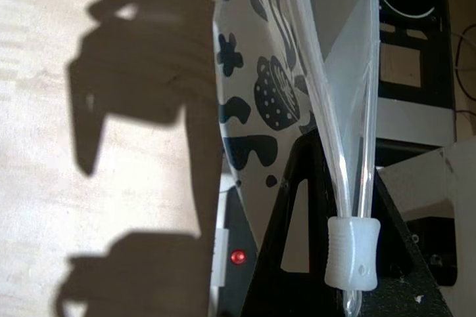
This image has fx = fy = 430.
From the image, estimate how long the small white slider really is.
0.012m
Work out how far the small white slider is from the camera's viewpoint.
0.069m
